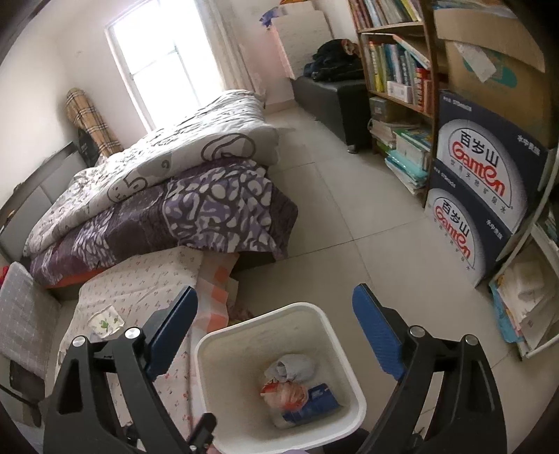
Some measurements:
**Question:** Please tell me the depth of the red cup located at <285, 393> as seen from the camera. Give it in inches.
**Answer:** 14.9 in

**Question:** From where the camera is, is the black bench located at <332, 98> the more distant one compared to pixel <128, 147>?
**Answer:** no

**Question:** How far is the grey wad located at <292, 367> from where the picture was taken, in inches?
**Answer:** 16.0 in

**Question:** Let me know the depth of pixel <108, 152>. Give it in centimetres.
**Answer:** 192.3 cm

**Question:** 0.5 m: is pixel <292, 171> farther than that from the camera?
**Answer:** yes

